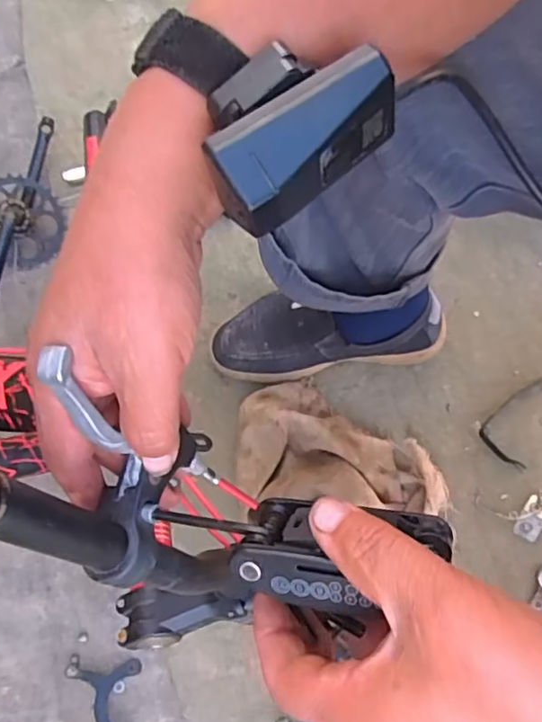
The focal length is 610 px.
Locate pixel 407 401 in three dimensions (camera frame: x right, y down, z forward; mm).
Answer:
(159, 50, 714)

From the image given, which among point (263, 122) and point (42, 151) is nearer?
point (263, 122)

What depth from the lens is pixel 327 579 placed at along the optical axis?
0.235 metres

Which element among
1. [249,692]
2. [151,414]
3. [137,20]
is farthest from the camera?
[137,20]

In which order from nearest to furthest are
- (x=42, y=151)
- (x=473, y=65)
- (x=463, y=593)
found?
1. (x=463, y=593)
2. (x=473, y=65)
3. (x=42, y=151)

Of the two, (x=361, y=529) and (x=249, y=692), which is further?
(x=249, y=692)

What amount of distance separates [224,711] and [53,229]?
608 mm

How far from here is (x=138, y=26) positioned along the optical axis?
918 millimetres

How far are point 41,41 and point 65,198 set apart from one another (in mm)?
261

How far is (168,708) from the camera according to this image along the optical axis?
0.624m

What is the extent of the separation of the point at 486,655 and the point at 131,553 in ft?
0.489

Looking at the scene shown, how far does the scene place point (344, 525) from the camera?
0.224 metres

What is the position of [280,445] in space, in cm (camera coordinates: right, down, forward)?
(1.1, 9.4, 66.5)

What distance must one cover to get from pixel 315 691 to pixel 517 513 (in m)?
0.526

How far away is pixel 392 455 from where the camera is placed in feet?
2.245

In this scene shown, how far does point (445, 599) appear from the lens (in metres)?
0.196

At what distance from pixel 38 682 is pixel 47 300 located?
22.13 inches

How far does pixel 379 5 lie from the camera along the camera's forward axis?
23.8cm

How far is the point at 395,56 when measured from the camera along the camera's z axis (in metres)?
0.255

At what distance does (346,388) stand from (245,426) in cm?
13.2

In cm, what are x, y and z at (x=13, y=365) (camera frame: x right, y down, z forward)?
(-24.1, 0.6, 57.2)

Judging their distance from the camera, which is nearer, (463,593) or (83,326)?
(463,593)

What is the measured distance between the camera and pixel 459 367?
0.721m
